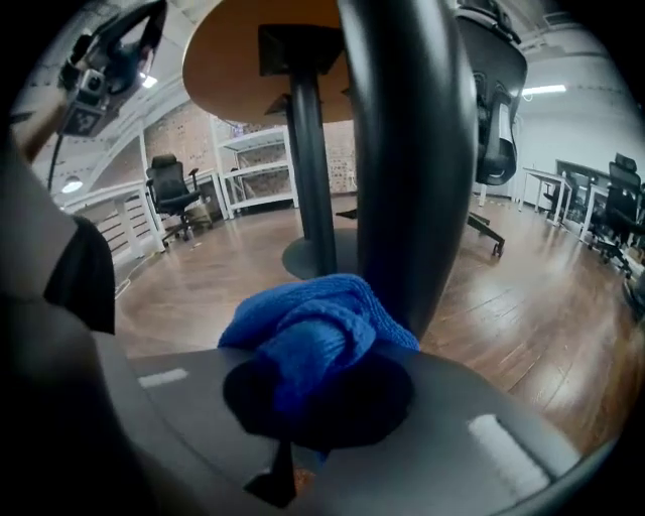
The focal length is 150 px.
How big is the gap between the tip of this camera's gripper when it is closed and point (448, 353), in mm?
356

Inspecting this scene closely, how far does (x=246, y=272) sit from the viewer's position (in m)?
0.634

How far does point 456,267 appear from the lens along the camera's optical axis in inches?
19.94

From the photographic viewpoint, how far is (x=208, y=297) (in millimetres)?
494

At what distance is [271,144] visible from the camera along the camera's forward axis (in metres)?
2.018

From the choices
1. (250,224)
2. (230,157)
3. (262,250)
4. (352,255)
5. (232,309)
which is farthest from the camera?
(230,157)

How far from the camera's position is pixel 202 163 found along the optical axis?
2027 mm

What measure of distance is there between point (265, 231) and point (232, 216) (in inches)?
49.22

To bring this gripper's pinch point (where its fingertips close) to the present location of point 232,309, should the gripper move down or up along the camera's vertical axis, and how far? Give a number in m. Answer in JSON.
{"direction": "down", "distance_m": 0.126}

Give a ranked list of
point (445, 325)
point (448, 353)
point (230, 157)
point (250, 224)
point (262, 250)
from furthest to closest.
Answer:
point (230, 157), point (250, 224), point (262, 250), point (445, 325), point (448, 353)

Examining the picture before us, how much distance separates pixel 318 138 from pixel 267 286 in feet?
1.648

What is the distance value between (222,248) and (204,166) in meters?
2.377

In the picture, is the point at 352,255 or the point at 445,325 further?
the point at 352,255

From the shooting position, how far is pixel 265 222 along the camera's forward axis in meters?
1.431

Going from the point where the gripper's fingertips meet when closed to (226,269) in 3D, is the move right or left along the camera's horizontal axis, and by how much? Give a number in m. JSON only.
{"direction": "left", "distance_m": 0.487}

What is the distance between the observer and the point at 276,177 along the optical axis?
2.299 metres

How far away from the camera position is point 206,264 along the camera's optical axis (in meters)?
0.755

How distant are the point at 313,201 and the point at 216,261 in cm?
73.1

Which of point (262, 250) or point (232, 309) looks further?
point (262, 250)

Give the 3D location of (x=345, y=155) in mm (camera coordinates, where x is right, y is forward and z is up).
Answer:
(329, 2297, 1680)

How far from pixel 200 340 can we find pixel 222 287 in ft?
0.835

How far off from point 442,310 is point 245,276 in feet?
2.382

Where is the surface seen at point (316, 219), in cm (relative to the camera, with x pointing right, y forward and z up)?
(-2.5, 43.1, 10.3)

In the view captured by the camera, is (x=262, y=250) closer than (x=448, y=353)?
No

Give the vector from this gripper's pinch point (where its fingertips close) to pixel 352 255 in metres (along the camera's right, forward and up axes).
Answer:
(0.126, 0.568, 0.051)

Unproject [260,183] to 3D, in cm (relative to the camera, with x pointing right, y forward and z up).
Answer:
(-109.7, 231.5, 120.0)

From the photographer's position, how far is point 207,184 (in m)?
1.963
